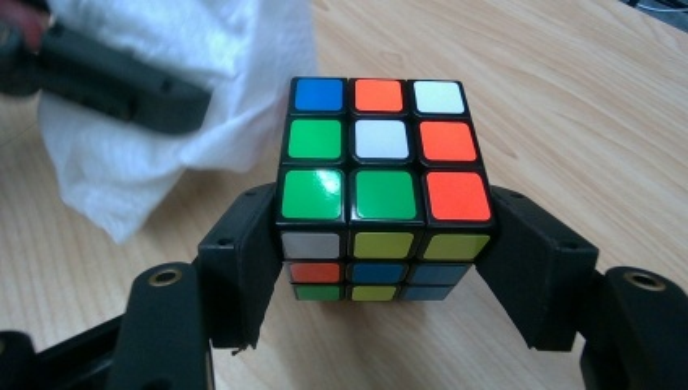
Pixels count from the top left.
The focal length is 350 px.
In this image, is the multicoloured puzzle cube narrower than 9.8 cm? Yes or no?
Yes.

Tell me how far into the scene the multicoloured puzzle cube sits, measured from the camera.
7.4 cm.

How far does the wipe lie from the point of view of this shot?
10.1 cm.

